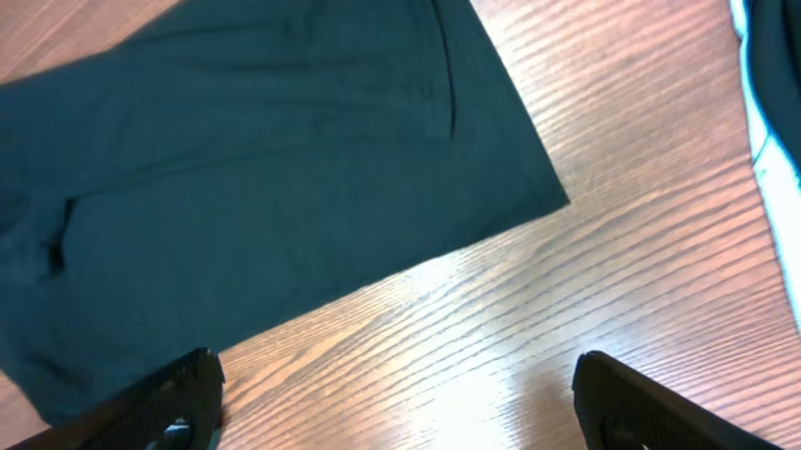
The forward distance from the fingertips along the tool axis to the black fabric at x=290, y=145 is 10.7 inches.
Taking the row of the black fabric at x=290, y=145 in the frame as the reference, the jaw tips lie below it.
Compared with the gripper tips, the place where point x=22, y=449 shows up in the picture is lower.
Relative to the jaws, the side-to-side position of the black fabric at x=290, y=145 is 3.6 inches to the left.
